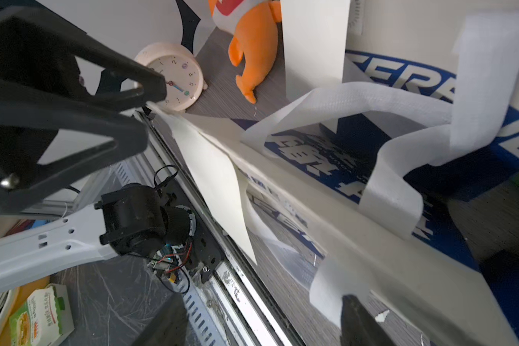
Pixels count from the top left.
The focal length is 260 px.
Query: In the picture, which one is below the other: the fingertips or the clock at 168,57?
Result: The fingertips appear below the clock at 168,57 in the picture.
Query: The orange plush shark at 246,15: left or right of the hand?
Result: I'm going with left.
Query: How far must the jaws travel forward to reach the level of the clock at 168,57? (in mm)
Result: 406 mm along the approach axis.
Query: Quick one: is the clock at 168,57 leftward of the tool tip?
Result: Yep.
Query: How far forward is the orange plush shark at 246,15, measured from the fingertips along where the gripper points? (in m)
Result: 0.415 m from the fingertips.
